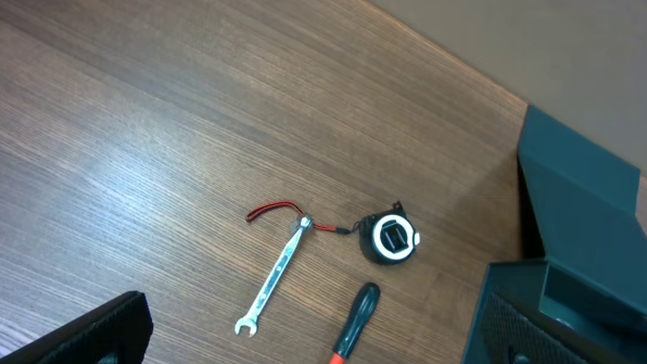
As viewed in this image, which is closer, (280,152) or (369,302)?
(369,302)

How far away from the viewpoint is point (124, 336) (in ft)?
0.271

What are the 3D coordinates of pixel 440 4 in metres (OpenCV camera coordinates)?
(0.146, -0.221, 0.441)

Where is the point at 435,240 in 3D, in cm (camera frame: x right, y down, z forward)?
(12.9, 6.8, 40.6)

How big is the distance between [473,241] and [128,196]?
38.0 cm

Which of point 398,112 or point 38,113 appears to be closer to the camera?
point 38,113

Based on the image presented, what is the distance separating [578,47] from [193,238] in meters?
0.481

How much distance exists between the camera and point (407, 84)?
456 millimetres

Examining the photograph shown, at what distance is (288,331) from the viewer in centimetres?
33.9

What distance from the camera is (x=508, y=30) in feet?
1.418

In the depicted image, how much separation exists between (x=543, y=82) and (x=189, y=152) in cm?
45.6

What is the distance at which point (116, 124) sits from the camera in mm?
349

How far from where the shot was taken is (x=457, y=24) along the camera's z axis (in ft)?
1.486

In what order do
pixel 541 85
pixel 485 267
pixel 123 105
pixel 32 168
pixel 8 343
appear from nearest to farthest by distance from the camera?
pixel 8 343
pixel 32 168
pixel 123 105
pixel 485 267
pixel 541 85

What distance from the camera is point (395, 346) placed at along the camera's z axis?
0.362 meters

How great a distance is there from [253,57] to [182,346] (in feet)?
1.022

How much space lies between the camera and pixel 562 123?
50.8 cm

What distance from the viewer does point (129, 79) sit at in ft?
1.196

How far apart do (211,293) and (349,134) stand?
0.227 metres

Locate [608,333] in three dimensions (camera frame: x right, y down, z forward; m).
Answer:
(0.348, 0.184, 0.430)

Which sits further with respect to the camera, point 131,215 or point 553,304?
point 553,304

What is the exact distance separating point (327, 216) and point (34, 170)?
0.927 feet

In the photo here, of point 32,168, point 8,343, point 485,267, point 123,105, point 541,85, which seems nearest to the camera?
point 8,343
